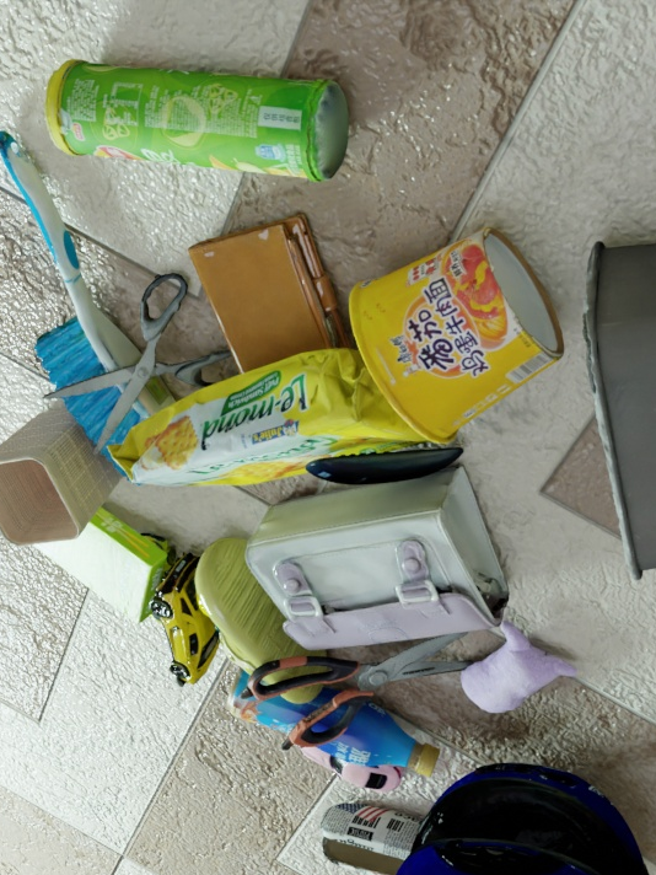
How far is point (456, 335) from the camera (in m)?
0.768
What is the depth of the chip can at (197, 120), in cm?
83.0
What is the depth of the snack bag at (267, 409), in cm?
91.5
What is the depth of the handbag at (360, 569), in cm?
100.0
